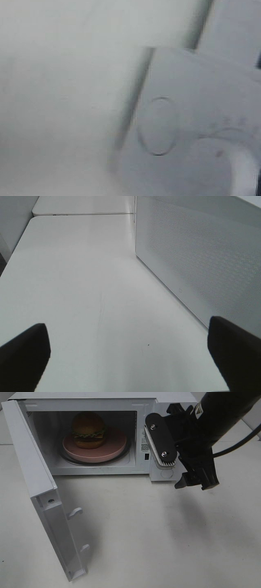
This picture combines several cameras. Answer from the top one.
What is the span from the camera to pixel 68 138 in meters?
0.334

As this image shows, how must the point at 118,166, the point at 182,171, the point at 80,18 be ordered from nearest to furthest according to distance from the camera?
the point at 182,171, the point at 80,18, the point at 118,166

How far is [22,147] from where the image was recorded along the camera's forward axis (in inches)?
12.46

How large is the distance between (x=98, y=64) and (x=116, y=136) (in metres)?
0.060

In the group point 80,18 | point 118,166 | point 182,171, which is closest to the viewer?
point 182,171

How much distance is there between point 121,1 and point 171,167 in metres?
0.112

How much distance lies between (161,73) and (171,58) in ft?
0.040

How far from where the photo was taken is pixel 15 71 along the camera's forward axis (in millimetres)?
294

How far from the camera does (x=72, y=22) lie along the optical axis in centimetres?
30.3

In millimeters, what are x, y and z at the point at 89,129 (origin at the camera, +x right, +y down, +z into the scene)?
(-29, 22, 340)

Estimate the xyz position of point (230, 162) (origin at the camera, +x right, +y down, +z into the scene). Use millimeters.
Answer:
(49, 31, 247)

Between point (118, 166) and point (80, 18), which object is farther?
point (118, 166)

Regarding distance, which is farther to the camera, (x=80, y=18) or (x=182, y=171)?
(x=80, y=18)

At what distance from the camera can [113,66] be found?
332mm

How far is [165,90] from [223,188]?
3.26 inches

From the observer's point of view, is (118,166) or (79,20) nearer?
(79,20)

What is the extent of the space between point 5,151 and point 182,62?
0.126 metres

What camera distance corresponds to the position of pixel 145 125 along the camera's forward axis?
12.37 inches

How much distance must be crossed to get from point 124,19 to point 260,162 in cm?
13.3

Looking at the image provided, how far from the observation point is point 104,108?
34.1 cm

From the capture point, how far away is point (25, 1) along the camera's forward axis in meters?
0.281

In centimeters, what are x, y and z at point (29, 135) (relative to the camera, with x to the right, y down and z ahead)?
(-6.6, 2.4, 31.6)

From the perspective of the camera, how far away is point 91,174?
1.167 ft
